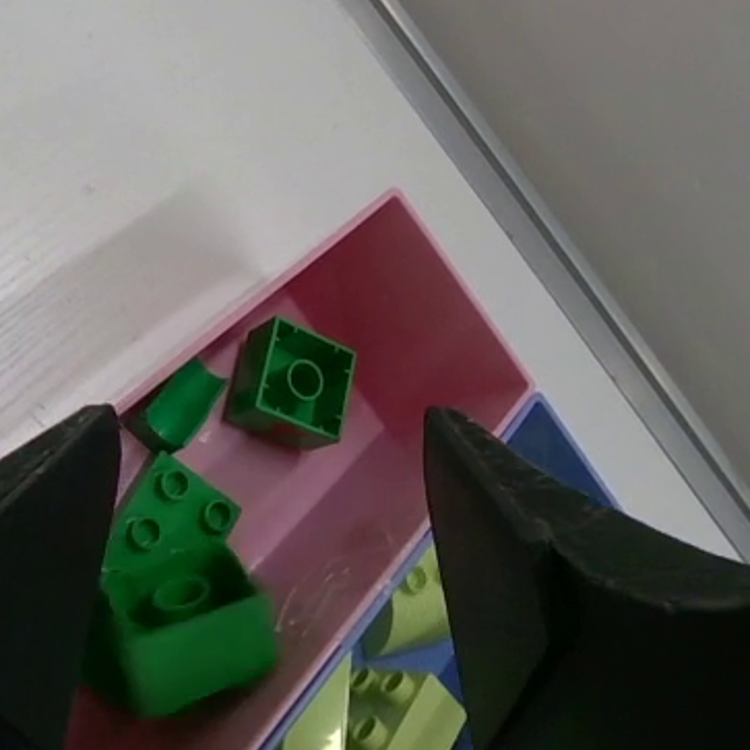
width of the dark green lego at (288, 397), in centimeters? 3.7 centimeters
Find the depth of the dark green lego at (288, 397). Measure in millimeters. 250 millimeters
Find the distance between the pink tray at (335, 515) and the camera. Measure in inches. 9.8 inches
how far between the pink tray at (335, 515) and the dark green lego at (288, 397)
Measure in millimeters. 39 millimeters
